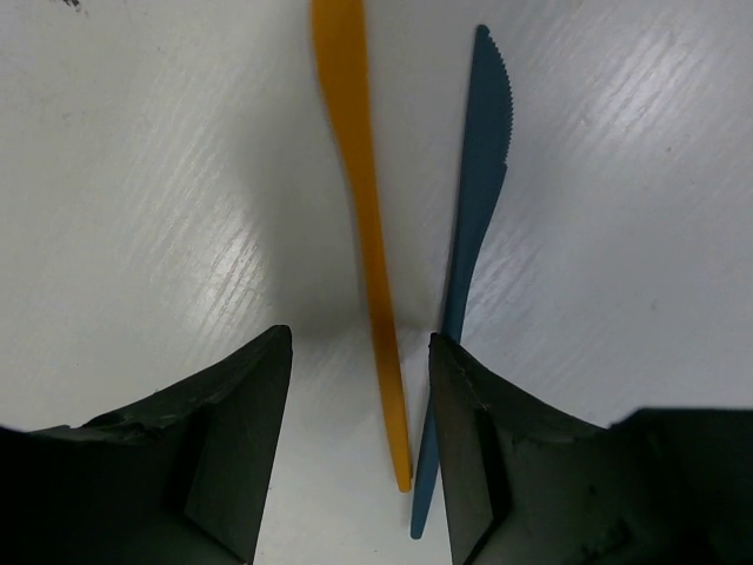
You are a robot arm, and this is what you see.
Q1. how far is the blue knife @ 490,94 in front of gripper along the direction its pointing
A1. Around 4.2 centimetres

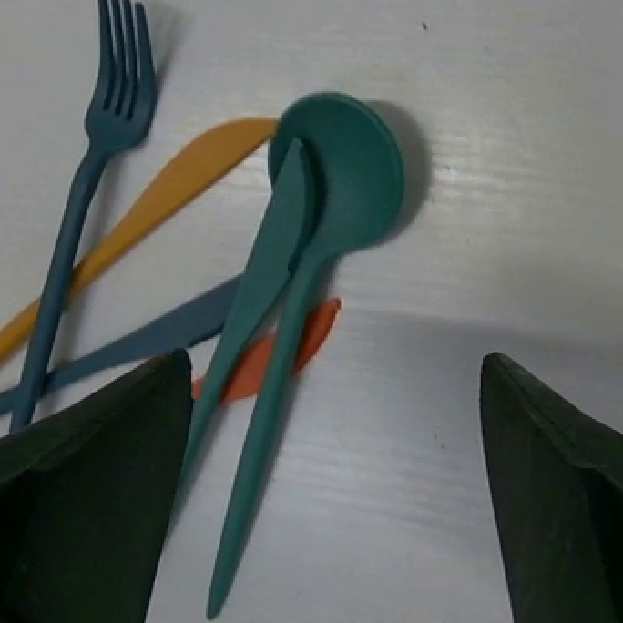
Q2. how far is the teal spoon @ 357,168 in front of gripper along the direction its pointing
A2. Around 6.4 centimetres

